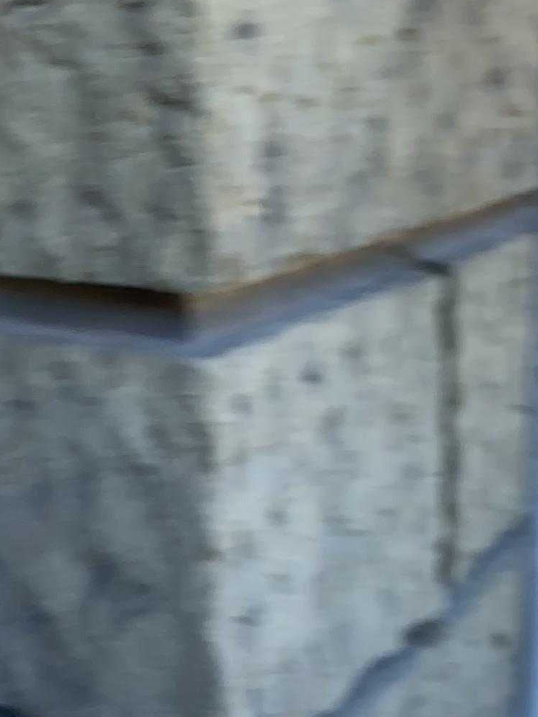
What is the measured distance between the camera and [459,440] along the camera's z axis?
1.60 meters

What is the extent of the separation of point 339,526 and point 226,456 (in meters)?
0.26

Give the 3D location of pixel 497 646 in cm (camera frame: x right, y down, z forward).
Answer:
(35, 44, 186)

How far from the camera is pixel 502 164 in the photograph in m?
1.70

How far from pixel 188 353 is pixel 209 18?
0.31 meters

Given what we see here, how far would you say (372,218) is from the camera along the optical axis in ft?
4.28

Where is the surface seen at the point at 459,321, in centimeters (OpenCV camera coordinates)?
(25, -5, 155)

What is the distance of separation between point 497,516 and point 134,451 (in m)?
0.80

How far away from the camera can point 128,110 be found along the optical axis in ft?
3.45

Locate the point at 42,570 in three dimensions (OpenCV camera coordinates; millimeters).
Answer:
(-245, 229, 1263)

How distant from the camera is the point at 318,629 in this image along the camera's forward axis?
131cm

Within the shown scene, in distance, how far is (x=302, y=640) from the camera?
1272 millimetres

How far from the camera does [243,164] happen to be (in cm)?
106

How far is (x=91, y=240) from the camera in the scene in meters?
1.11

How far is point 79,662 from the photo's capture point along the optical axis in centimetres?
126
